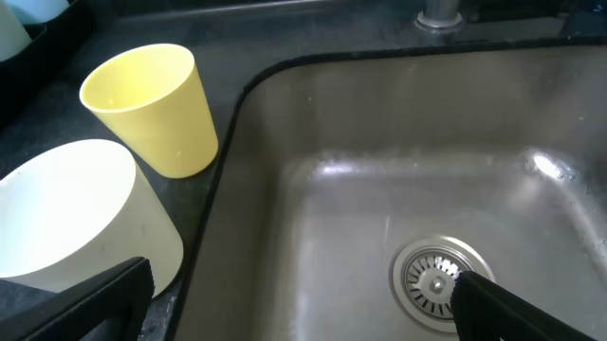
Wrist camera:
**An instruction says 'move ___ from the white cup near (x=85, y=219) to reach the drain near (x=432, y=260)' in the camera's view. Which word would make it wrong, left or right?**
left

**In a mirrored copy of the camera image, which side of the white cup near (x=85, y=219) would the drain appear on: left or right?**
left

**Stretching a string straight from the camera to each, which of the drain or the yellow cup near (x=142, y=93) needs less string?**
the yellow cup

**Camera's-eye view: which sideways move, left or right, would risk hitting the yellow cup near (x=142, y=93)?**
left

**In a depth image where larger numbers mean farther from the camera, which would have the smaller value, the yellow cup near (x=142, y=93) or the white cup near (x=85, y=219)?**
the white cup

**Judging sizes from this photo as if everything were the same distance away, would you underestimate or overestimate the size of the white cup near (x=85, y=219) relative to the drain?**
overestimate

